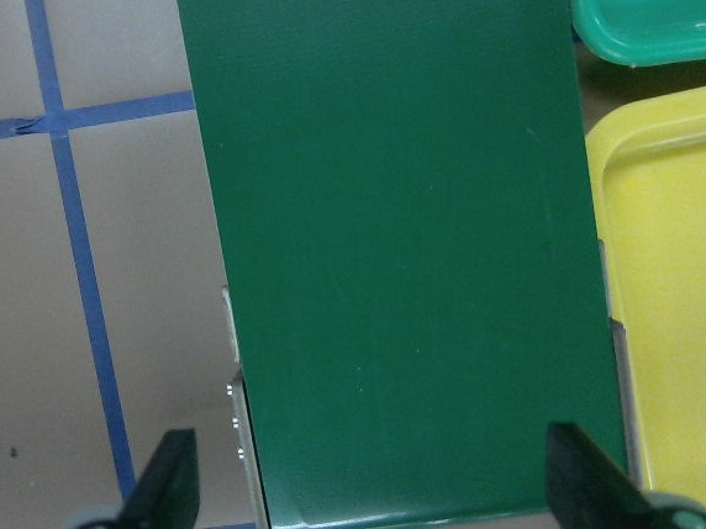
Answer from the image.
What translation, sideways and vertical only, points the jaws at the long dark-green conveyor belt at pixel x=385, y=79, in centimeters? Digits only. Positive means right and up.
[1.1, 11.0]
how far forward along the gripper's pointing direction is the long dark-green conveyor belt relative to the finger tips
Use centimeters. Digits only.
7.7
